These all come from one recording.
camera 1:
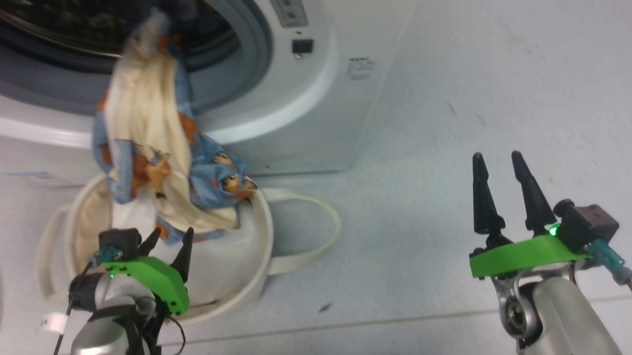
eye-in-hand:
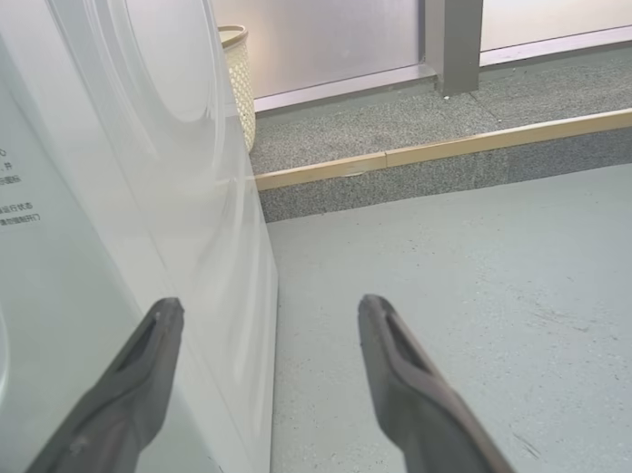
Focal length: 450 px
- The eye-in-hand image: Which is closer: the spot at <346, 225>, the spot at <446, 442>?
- The spot at <446, 442>.
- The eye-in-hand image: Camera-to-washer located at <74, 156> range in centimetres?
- 20.6 cm.
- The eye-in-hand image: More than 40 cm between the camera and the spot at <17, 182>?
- No.
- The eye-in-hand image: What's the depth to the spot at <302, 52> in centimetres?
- 110.8 cm.
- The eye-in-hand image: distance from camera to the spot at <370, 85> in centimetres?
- 112.2 cm.
